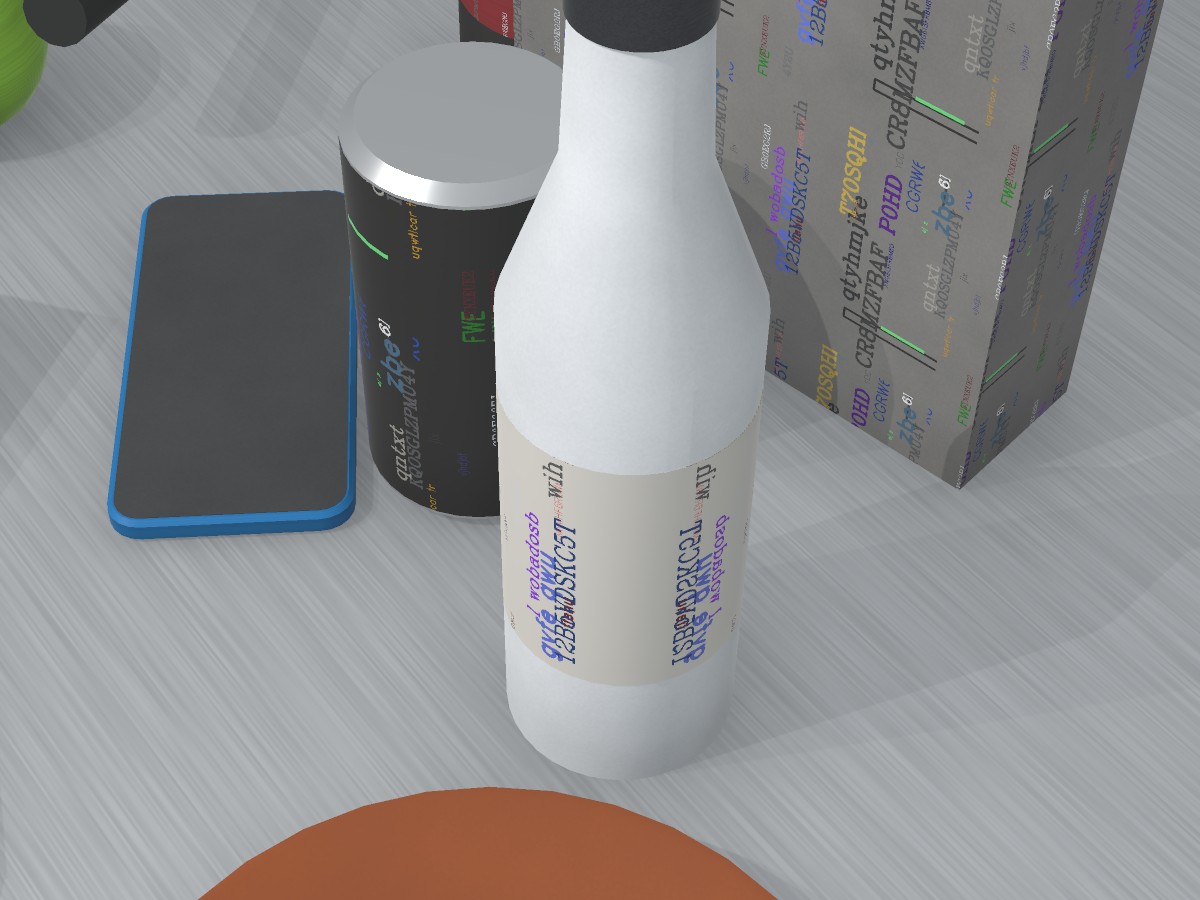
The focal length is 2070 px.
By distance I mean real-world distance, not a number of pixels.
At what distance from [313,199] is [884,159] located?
0.211 meters

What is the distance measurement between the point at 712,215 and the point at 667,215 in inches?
0.47

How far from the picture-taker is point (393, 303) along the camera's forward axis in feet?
1.744

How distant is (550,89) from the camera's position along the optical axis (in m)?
0.526

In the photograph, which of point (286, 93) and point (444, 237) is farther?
point (286, 93)

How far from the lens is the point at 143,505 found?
579mm

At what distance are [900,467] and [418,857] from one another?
0.195m

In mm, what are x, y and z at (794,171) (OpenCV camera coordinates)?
(54, -77, 571)

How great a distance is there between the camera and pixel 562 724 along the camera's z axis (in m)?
0.517

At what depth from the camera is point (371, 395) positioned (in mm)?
572

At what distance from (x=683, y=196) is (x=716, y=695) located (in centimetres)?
15.9

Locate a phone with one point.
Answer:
(238, 369)

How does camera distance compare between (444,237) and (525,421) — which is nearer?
(525,421)

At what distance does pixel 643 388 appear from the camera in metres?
0.426

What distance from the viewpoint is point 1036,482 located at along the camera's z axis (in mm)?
601

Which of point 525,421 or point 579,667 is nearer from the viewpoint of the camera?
point 525,421

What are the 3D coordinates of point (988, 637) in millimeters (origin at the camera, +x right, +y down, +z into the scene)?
(105, 51, 561)

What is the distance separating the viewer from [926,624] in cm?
56.4
